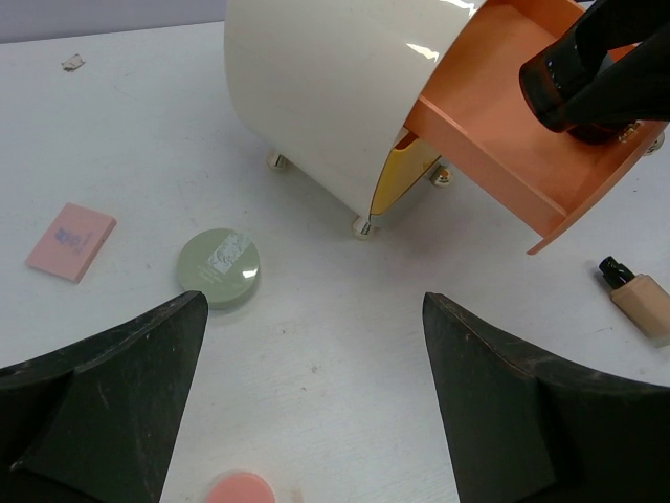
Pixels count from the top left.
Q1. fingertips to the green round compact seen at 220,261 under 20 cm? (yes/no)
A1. No

